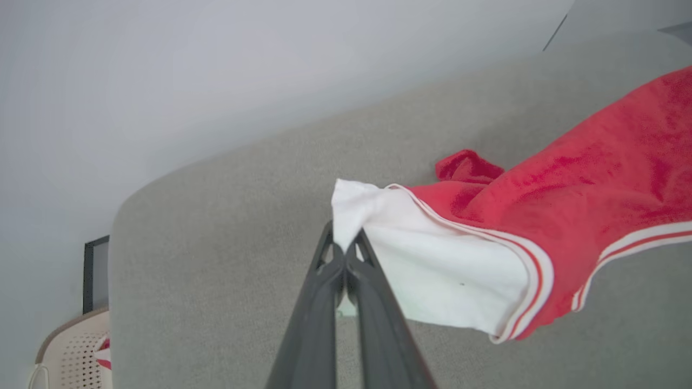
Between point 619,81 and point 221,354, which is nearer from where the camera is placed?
point 221,354

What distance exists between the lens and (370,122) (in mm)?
394

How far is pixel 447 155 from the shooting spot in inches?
14.20

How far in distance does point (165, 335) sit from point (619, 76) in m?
0.781

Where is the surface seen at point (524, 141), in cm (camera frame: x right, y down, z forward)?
(24.9, -6.3, 36.8)

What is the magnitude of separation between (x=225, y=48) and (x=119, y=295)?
0.356m

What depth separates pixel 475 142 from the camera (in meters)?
0.369

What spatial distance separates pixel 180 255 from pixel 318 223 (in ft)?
0.577

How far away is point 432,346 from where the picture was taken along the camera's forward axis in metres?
0.278

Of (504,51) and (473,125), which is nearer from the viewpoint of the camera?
(473,125)

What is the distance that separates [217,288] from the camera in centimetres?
30.3

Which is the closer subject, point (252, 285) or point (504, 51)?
point (252, 285)

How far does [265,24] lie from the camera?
37.1cm

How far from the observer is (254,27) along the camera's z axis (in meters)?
0.369

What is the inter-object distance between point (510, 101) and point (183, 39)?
0.479m

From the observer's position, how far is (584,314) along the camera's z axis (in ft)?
0.957

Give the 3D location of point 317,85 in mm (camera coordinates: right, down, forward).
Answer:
(-55, -193, 507)

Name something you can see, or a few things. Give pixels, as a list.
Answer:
- beige perforated basket (75, 351)
